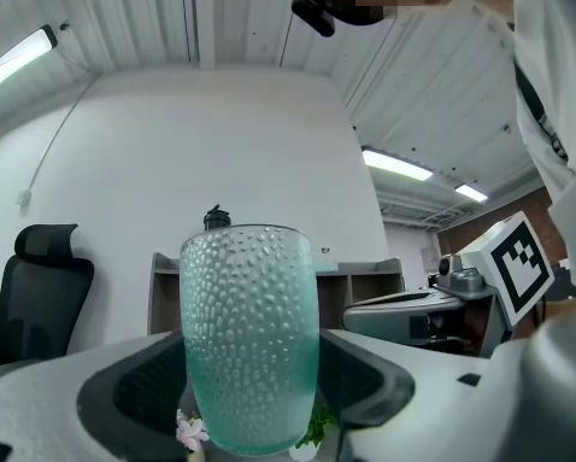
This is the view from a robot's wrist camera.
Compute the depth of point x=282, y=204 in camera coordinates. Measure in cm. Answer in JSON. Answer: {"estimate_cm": 77.2}
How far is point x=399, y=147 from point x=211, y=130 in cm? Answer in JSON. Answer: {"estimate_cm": 240.2}
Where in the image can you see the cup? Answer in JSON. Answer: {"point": [250, 337]}
